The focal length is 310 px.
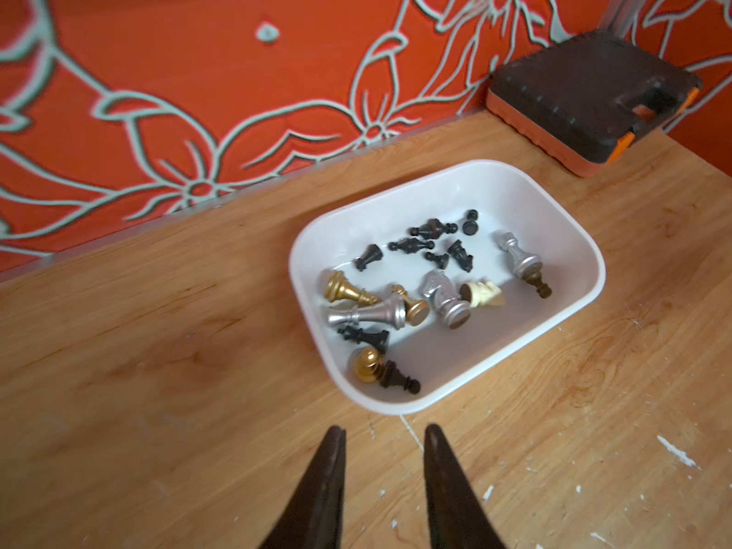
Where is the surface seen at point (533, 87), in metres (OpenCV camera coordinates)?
(0.226, -0.235, 0.394)

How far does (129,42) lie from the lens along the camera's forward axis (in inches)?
9.91

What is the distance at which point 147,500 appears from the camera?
0.22 metres

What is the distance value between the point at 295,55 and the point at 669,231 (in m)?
0.47

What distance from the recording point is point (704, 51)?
426 millimetres

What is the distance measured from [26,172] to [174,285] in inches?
5.74

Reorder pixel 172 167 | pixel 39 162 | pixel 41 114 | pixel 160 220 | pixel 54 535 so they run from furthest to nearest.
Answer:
pixel 160 220
pixel 172 167
pixel 39 162
pixel 41 114
pixel 54 535

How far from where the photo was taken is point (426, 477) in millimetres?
84

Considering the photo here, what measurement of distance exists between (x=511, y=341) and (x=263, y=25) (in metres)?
0.34

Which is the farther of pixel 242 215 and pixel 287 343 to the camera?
pixel 242 215

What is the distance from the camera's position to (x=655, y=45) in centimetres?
47.1

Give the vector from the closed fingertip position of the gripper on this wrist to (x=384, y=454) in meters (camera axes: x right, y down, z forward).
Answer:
(0.009, 0.079, 0.140)

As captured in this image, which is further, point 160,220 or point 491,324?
point 160,220

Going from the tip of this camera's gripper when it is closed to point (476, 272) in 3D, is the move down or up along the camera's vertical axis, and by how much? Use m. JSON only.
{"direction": "up", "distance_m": 0.050}

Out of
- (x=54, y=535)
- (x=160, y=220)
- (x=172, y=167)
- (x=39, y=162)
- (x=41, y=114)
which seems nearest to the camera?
(x=54, y=535)

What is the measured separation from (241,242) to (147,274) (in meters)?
0.09

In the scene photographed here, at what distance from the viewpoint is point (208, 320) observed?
0.29m

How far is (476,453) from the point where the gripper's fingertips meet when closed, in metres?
0.18

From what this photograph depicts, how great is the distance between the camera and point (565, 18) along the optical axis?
46.1 centimetres

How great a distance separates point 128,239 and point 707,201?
2.272 ft

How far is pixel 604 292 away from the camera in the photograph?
30.6 centimetres

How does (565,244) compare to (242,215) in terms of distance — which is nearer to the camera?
(565,244)

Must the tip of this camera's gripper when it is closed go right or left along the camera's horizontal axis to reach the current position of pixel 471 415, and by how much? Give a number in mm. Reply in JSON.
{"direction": "right", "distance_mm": 81}

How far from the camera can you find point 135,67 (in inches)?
10.39

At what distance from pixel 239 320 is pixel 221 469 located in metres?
0.11

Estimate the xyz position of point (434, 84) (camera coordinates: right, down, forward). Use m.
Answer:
(0.099, -0.254, 0.427)

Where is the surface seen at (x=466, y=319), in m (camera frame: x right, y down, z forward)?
(0.092, 0.037, 0.276)
